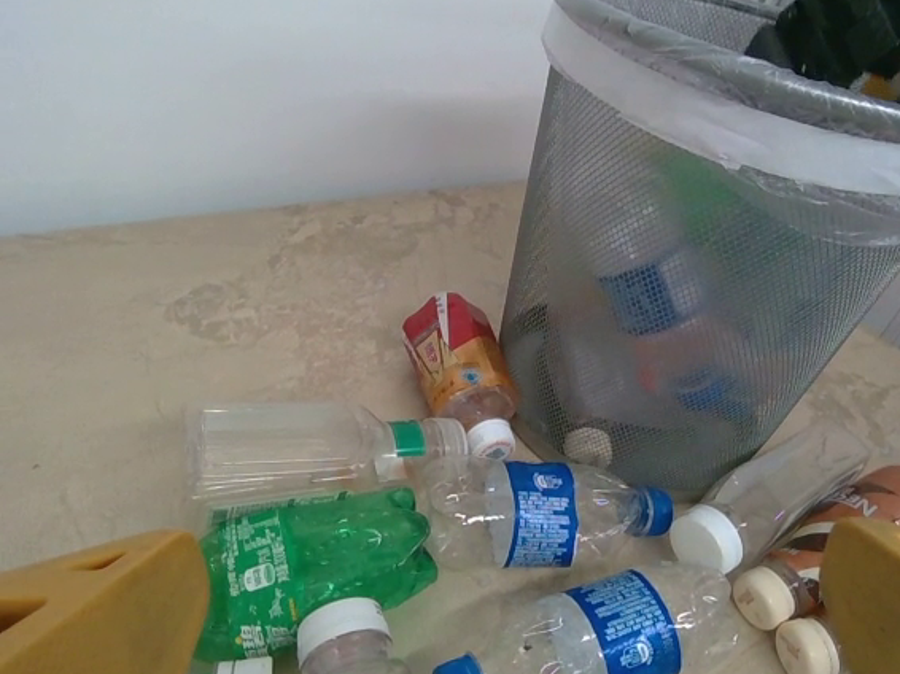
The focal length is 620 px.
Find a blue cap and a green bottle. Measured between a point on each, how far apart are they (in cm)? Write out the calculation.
Blue cap: pixel (655, 504), depth ≈ 38.7 cm
Green bottle: pixel (280, 563), depth ≈ 29.7 cm
Gap across the image ≈ 20.3 cm
Depth gap = 38.7 - 29.7 = 9.0 cm
Distance = √(gap across the image² + depth gap²) = √(20.3² + 9.0²) = 22.2 cm
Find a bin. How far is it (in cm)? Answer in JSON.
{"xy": [722, 210], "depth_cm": 28.7}
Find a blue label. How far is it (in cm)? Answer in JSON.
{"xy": [627, 614], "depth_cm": 29.5}
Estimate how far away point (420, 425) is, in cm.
38.4
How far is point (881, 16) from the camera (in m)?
0.259
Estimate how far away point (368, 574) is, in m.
0.301
